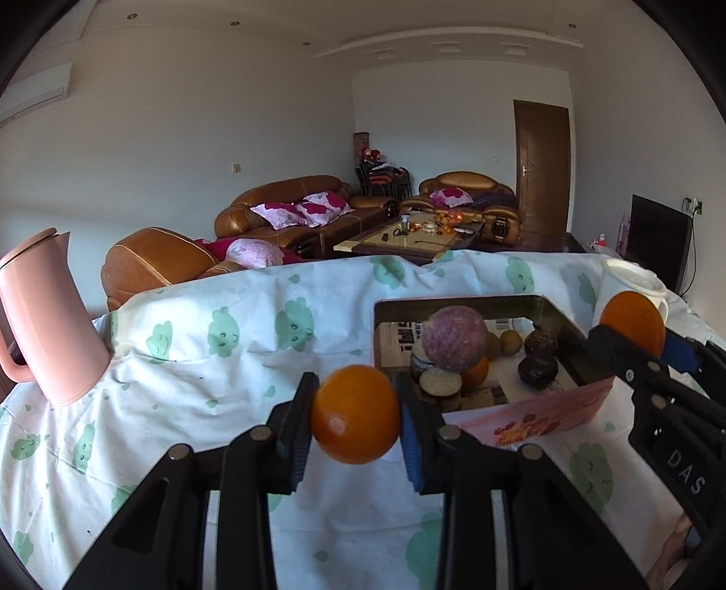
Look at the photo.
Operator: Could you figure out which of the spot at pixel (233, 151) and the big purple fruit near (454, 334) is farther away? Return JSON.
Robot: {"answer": "spot at pixel (233, 151)"}
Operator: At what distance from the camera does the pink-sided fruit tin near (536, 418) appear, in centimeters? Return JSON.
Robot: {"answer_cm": 15.1}
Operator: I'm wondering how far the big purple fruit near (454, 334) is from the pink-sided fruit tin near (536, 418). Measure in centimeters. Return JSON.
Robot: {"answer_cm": 8.6}
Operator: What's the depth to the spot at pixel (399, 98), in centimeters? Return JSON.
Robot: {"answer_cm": 343.7}
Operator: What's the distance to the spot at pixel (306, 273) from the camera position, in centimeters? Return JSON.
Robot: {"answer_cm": 32.0}
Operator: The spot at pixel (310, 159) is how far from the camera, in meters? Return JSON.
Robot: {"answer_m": 3.289}
